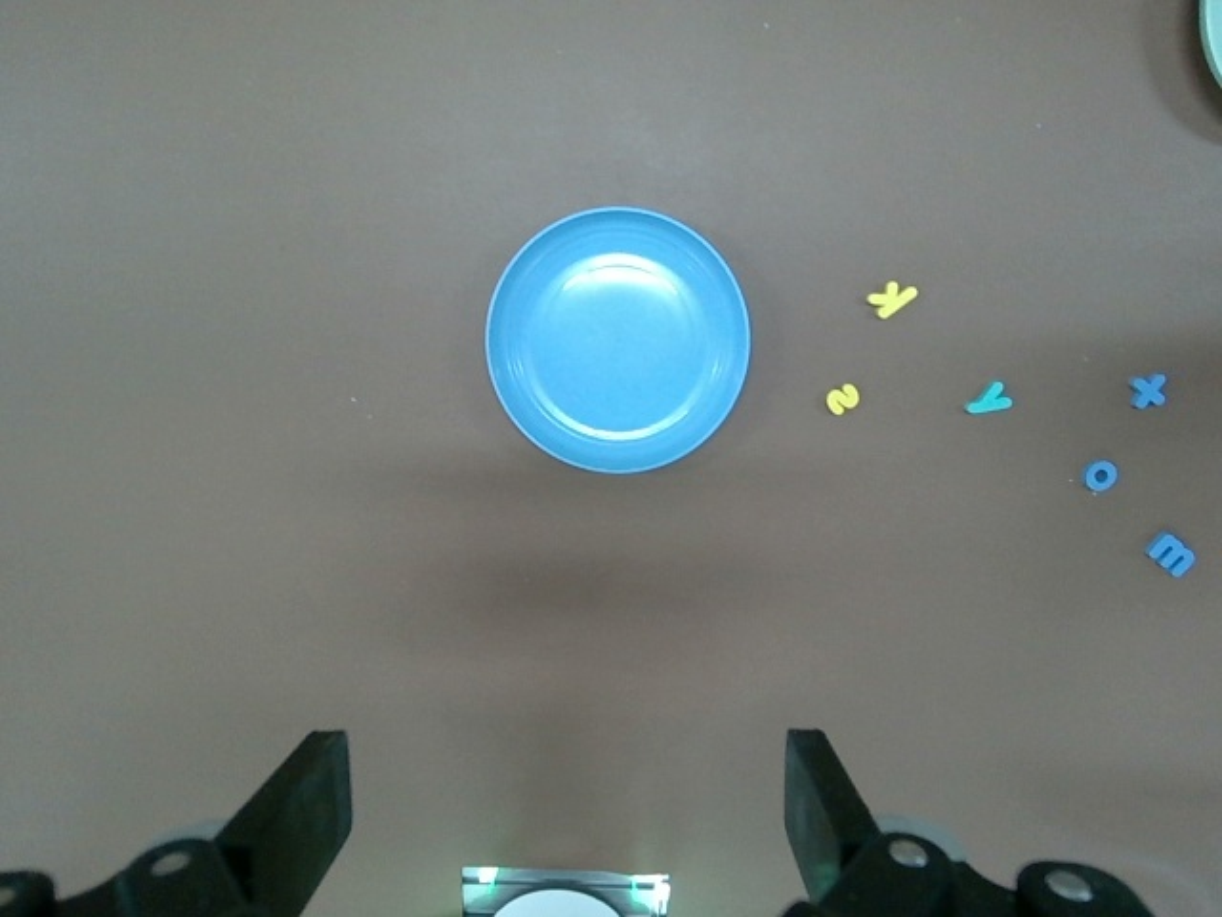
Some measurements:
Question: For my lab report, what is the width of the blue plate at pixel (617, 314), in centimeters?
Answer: about 19.7 centimeters

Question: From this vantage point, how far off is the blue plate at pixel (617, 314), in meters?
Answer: about 0.566 meters

